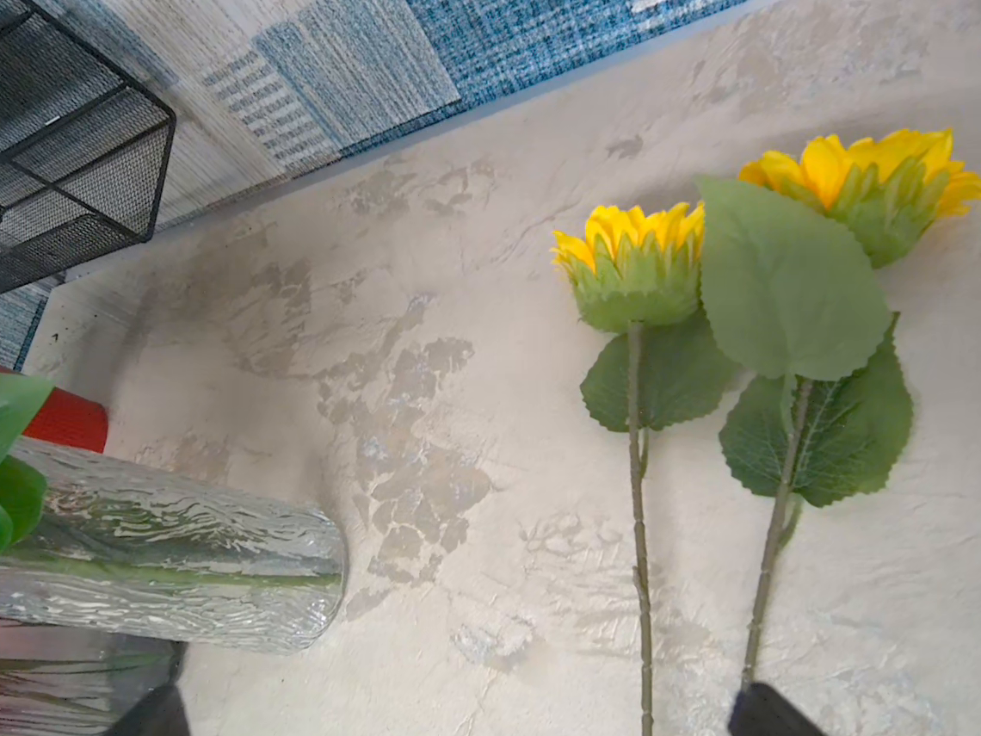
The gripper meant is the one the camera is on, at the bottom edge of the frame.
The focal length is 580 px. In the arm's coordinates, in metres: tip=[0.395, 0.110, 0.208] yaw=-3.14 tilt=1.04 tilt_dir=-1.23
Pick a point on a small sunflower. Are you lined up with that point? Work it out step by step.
Small sunflower: at (632, 262)
Where the gripper would land if lowered straight down: (685, 727)
Offset right in the image: about 0.017 m, after correcting for the viewing angle (in raw pixels, the point is left of the landing spot)
Offset up in the image: about 0.176 m
Image right, in the arm's axes = (cos(yaw), sin(yaw)) = (cos(-3.14), sin(-3.14)) = (-1.000, -0.002)
Image up, in the arm's axes = (-sin(yaw), cos(yaw)) = (0.002, -1.000)
Move = offset right * image right + offset up * image up = 0.017 * (-1.000, -0.002) + 0.176 * (0.002, -1.000) = (-0.017, -0.176) m
Target = tip + move = (0.395, 0.110) + (-0.017, -0.176) = (0.378, -0.066) m
Length of the move = sqrt((-0.017)^2 + (-0.176)^2) = 0.177 m
Lined up (within 0.02 m)? 0.177 >= 0.02, so no
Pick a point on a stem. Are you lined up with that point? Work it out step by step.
Stem: at (805, 388)
Where the gripper would land if lowered straight down: (685, 727)
Offset right in the image: about 0.073 m
Offset up in the image: about 0.122 m
Image right, in the arm's axes = (cos(yaw), sin(yaw)) = (cos(-3.14), sin(-3.14)) = (-1.000, -0.002)
Image up, in the arm's axes = (-sin(yaw), cos(yaw)) = (0.002, -1.000)
Move = offset right * image right + offset up * image up = 0.073 * (-1.000, -0.002) + 0.122 * (0.002, -1.000) = (-0.073, -0.122) m
Target = tip + move = (0.395, 0.110) + (-0.073, -0.122) = (0.322, -0.012) m
Length of the move = sqrt((-0.073)^2 + (-0.122)^2) = 0.142 m
Lined up (within 0.02 m)? 0.142 >= 0.02, so no
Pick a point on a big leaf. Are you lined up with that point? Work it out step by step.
Big leaf: at (792, 295)
Where the gripper would land if lowered straight down: (685, 727)
Offset right in the image: about 0.075 m
Offset up in the image: about 0.148 m
Image right, in the arm's axes = (cos(yaw), sin(yaw)) = (cos(-3.14), sin(-3.14)) = (-1.000, -0.002)
Image up, in the arm's axes = (-sin(yaw), cos(yaw)) = (0.002, -1.000)
Move = offset right * image right + offset up * image up = 0.075 * (-1.000, -0.002) + 0.148 * (0.002, -1.000) = (-0.075, -0.148) m
Target = tip + move = (0.395, 0.110) + (-0.075, -0.148) = (0.320, -0.038) m
Length of the move = sqrt((-0.075)^2 + (-0.148)^2) = 0.166 m
Lined up (within 0.02 m)? 0.166 >= 0.02, so no
